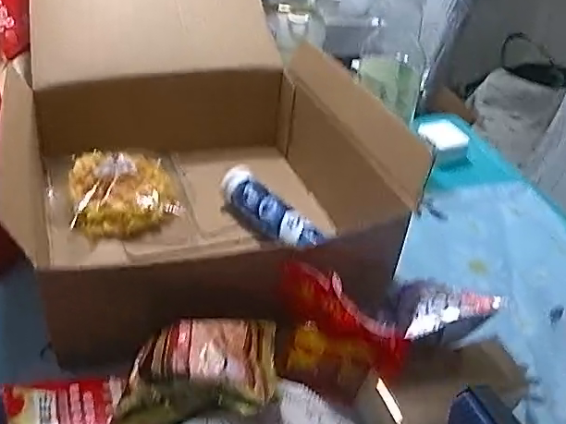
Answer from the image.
The physical width of the small sweet located at 123,194 comes out to 8.7 cm.
From the look of it, the cardboard box located at 154,48 is 49.3 cm from the camera.
The cardboard box located at 154,48 lies at a distance from the small sweet located at 123,194 of about 14.7 cm.
